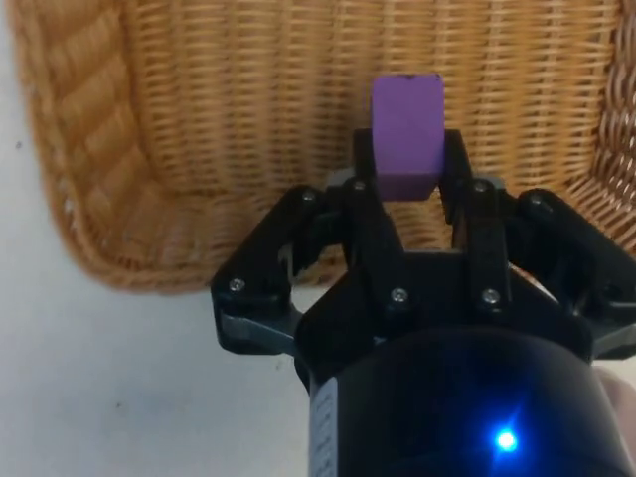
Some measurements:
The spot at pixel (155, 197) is 0.020 meters above the tabletop.
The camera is 0.318 meters above the tabletop.
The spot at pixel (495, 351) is 0.226 meters above the tabletop.
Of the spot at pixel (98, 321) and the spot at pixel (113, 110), the spot at pixel (113, 110) is higher.
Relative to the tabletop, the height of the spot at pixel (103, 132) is 0.039 meters.
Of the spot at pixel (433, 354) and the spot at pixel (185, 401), the spot at pixel (433, 354) is higher.
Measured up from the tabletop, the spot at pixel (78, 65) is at 0.045 meters.
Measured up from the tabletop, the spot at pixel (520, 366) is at 0.229 meters.
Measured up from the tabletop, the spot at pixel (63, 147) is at 0.065 meters.
